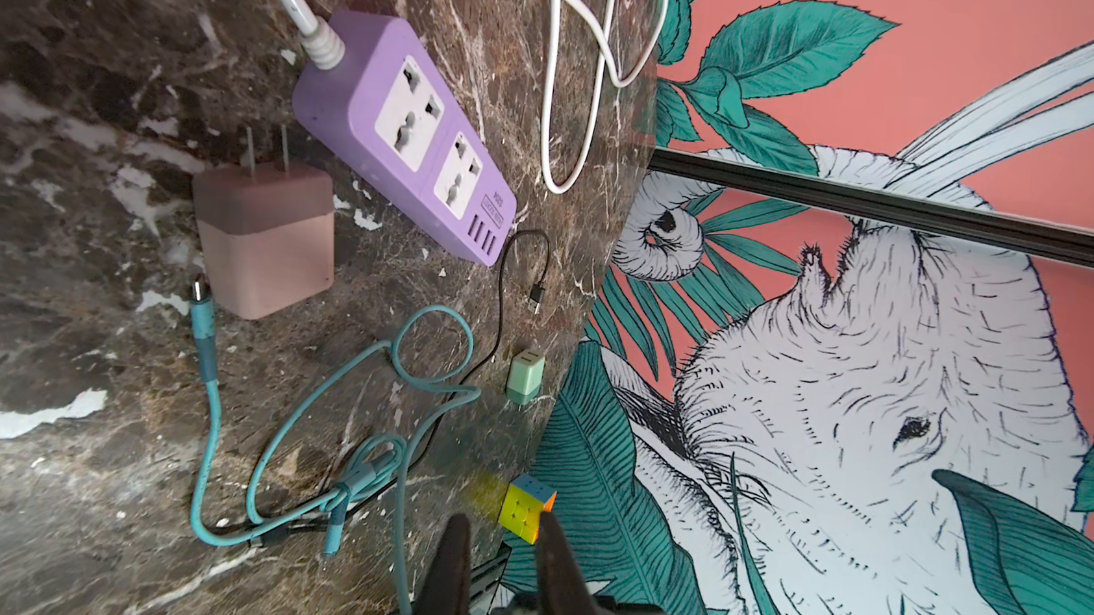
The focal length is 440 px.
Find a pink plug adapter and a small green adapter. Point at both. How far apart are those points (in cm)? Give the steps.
Pink plug adapter: pixel (263, 211), depth ≈ 14.6 cm
Small green adapter: pixel (523, 384), depth ≈ 47.3 cm
Offset in the image plane ≈ 15.9 cm
Depth offset = 47.3 − 14.6 = 32.7 cm
Straight-line distance = √(offset in the image plane² + depth offset²) = √(15.9² + 32.7²) = 36.4 cm
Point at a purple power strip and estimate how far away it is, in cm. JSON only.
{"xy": [337, 97], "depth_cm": 16.2}
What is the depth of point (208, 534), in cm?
19.0
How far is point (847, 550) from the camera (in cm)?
60.2
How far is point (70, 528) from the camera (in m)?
0.146
